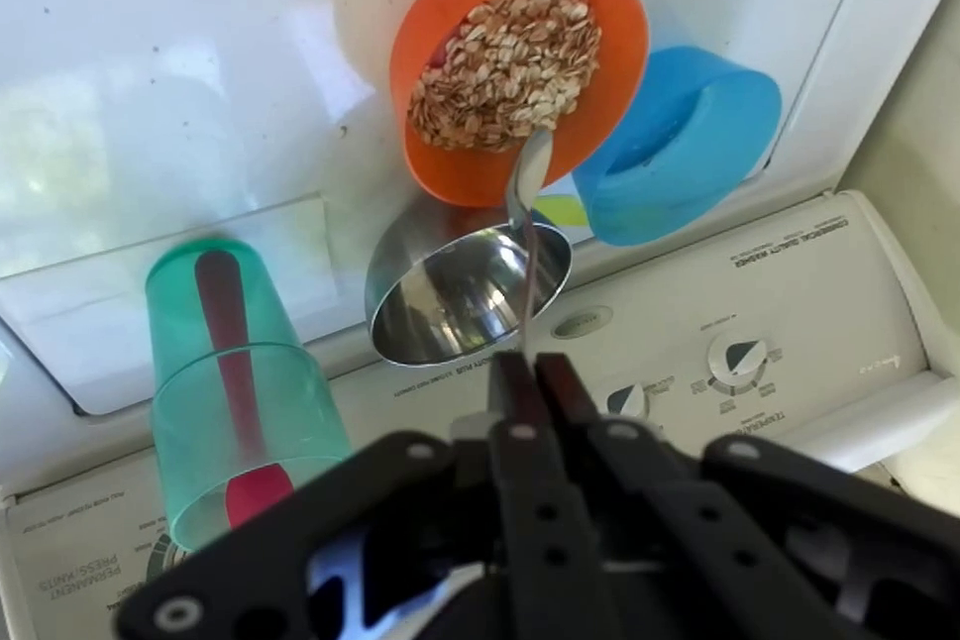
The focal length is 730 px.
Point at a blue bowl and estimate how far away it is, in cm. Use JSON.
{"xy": [682, 150], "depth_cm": 44.9}
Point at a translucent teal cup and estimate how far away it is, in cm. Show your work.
Position in the image: (246, 420)
Opposite edges: (151, 411), (308, 353)
Size in the image = √((308 − 151)² + (411 − 353)²) = 167 px
Real size ≈ 7.5 cm
Distance from the camera = focal length × real size ÷ size in the image = 730 × 7.5 ÷ 167 = 32.8 cm
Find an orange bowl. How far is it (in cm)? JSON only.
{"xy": [462, 174], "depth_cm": 36.1}
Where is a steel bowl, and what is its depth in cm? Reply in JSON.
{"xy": [444, 291], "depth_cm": 42.9}
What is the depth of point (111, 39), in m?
0.28
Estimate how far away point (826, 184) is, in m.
0.58
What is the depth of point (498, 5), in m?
0.32
